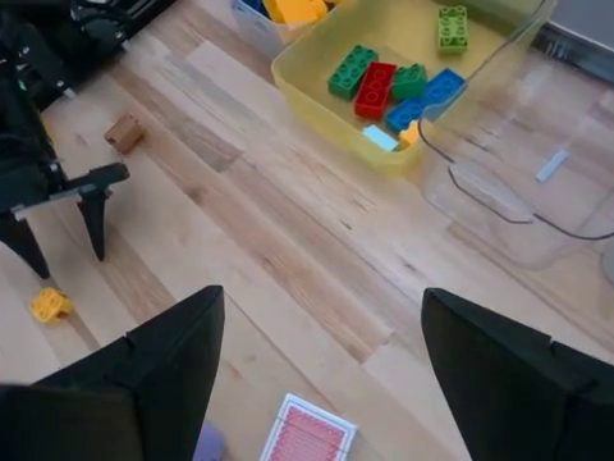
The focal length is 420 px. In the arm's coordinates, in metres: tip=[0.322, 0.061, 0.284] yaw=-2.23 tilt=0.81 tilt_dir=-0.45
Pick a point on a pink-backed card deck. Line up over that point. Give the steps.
Pink-backed card deck: pixel (312, 434)
Spot straight below the gripper: (366, 385)
Error right in the picture ≈ -0.049 m
Error up in the picture ≈ -0.041 m
Picture right, in the arm's axes = (cos(yaw), sin(yaw)) = (cos(-2.23), sin(-2.23)) = (-0.612, -0.790)
Picture up, in the arm's axes = (-sin(yaw), cos(yaw)) = (0.790, -0.612)
Move = error right × picture right + error up × picture up = -0.049 × (-0.612, -0.790) + (-0.041) × (0.790, -0.612) = (-0.002, 0.064) m
Goal = tip + move = (0.322, 0.061) + (-0.002, 0.064) = (0.320, 0.125) m
Length of the move = √((-0.002)² + 0.064²) = 0.064 m
Lined up to begin with (within 0.02 m)? 0.064 ≥ 0.02, so no
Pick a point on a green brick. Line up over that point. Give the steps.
Green brick: pixel (346, 78)
Spot straight below the gripper: (366, 385)
Error right in the picture ≈ 0.002 m
Error up in the picture ≈ 0.334 m
Picture right, in the arm's axes = (cos(yaw), sin(yaw)) = (cos(-2.23), sin(-2.23)) = (-0.612, -0.790)
Picture up, in the arm's axes = (-sin(yaw), cos(yaw)) = (0.790, -0.612)
Move = error right × picture right + error up × picture up = 0.002 × (-0.612, -0.790) + 0.334 × (0.790, -0.612) = (0.263, -0.206) m
Goal = tip + move = (0.322, 0.061) + (0.263, -0.206) = (0.585, -0.145) m
Length of the move = √(0.263² + (-0.206)²) = 0.334 m
Lined up to begin with (within 0.02 m)? 0.334 ≥ 0.02, so no
